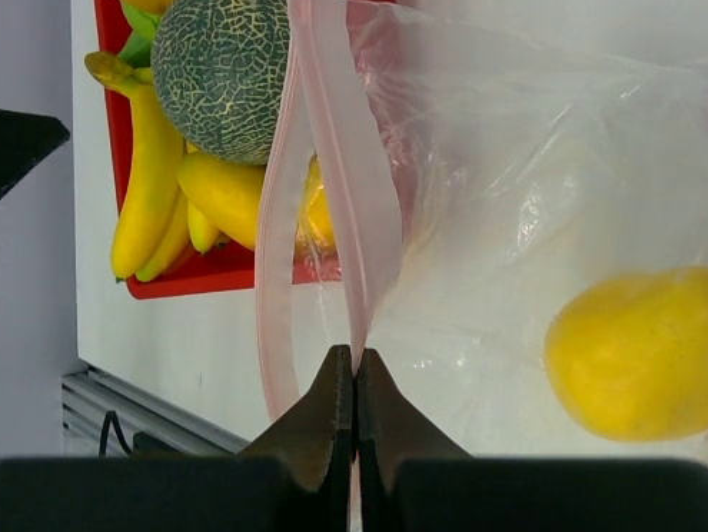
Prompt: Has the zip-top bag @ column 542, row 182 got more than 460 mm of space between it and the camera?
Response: No.

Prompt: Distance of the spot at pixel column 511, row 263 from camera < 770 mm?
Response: Yes.

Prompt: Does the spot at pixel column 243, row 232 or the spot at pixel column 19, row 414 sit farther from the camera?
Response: The spot at pixel column 19, row 414.

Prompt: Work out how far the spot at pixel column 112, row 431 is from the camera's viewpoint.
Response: 705 mm.

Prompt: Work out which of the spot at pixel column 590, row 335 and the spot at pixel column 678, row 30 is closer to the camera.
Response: The spot at pixel column 590, row 335.

